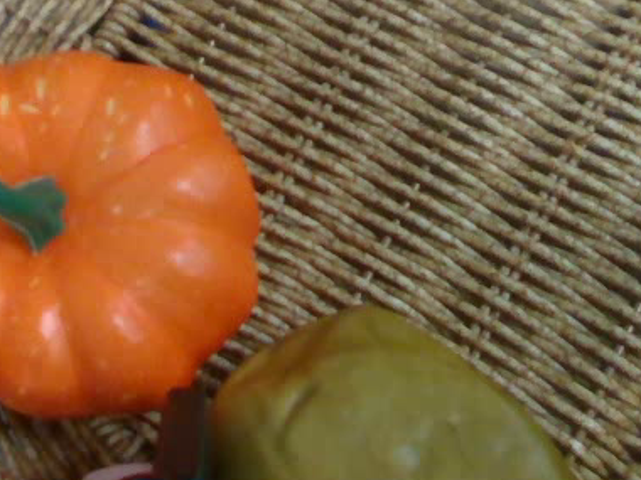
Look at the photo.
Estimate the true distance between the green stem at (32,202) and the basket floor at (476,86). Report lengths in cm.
11.8

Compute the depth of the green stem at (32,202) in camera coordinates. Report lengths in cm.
18.9

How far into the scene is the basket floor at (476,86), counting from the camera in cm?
25.5

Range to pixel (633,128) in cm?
25.2

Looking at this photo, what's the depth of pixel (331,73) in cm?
25.6

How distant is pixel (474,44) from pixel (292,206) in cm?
6.1

